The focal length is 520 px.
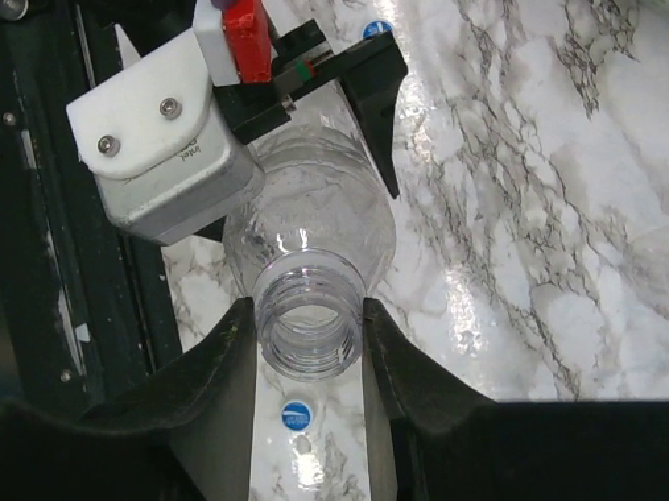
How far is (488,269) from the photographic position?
42.9cm

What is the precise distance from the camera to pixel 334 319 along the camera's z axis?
0.450 ft

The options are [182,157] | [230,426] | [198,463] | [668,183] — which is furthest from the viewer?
[668,183]

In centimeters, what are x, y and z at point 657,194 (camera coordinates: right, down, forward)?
(25.9, -4.5, 41.2)

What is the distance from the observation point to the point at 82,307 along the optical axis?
0.470 meters

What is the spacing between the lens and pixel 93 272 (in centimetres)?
46.6

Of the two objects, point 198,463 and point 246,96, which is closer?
point 198,463

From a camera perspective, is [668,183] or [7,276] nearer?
[668,183]

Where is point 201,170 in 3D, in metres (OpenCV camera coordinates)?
(-0.036, -0.021, 0.138)

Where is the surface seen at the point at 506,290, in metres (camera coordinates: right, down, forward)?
(0.142, 0.033, 0.428)

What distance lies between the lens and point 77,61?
0.458 metres

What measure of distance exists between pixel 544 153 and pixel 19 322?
1.593 ft

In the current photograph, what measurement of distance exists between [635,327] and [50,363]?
1.668 feet

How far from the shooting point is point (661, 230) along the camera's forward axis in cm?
40.8

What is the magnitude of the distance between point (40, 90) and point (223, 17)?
1.360ft

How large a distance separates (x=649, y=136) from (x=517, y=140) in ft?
0.339

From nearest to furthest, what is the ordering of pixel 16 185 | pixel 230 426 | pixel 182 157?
pixel 230 426
pixel 182 157
pixel 16 185

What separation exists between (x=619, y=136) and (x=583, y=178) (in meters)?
0.043

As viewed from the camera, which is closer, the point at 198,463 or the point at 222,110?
the point at 198,463

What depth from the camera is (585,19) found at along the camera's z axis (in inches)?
16.14

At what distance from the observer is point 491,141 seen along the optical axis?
42.3 centimetres

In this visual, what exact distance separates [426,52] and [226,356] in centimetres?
38.3

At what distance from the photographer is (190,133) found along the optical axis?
137 mm
